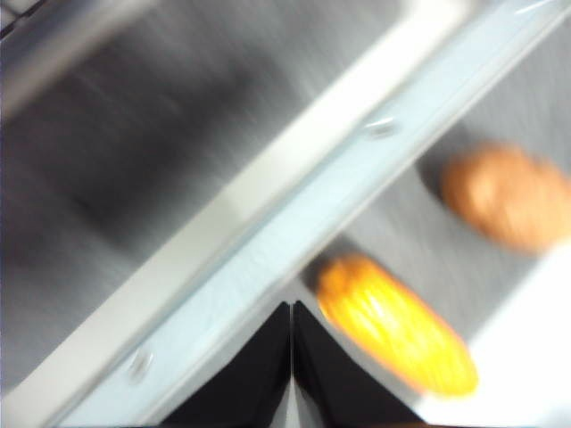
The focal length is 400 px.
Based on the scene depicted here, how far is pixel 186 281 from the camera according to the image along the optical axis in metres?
0.246

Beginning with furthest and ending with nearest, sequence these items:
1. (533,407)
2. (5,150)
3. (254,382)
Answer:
(533,407) → (5,150) → (254,382)

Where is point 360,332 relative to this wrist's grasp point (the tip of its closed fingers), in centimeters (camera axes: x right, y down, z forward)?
(3.9, 3.9, 11.3)

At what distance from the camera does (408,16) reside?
268mm

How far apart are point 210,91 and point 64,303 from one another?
0.148 m

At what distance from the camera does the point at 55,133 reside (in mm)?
223

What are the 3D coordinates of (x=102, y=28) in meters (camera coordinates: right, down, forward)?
(-0.105, -0.103, 0.224)

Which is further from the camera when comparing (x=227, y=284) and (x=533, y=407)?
(x=533, y=407)

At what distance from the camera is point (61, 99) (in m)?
0.222

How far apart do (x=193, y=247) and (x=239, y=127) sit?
7.8 cm

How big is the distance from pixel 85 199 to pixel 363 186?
0.169 metres

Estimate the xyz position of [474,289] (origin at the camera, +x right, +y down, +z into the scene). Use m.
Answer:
(0.132, 0.054, 0.296)

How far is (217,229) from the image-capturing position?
0.247 m

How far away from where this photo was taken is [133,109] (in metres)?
0.231

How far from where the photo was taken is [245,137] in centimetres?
24.8

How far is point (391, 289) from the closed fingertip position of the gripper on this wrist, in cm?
13.1

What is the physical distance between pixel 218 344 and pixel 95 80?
0.556ft

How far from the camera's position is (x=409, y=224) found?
0.916 feet

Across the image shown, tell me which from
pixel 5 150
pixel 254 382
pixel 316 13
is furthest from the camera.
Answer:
pixel 316 13

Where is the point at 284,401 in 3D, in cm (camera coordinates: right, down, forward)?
(-0.2, 4.7, 10.2)

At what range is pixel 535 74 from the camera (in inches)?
11.62

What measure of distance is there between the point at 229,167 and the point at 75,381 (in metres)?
0.153

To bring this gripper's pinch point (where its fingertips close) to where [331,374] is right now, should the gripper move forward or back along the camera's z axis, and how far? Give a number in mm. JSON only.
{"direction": "back", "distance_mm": 45}

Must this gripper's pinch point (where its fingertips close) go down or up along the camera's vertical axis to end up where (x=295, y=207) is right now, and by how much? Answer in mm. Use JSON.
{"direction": "up", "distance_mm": 34}

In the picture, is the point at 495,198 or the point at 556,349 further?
the point at 556,349

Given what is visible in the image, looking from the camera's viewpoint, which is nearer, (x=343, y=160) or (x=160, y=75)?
(x=160, y=75)

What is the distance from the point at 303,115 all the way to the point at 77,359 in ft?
0.648
